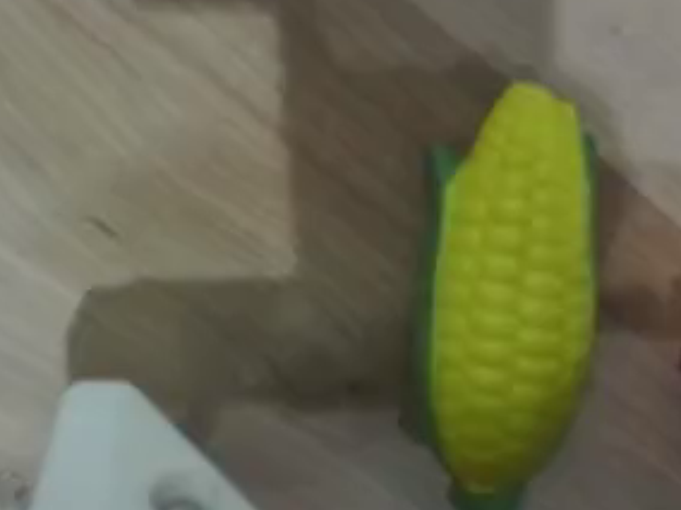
The depth of the vegetable @ (509, 300) is 7 inches.
The depth of point (217, 427) is 8 inches.
As the crow flies, point (562, 192) to the vegetable @ (509, 300) is 1 inch.
Measured point to point, point (240, 231) and point (574, 187) are 3 inches apart.
The segment joining point (217, 427) and point (130, 245) has a length of 2 inches.
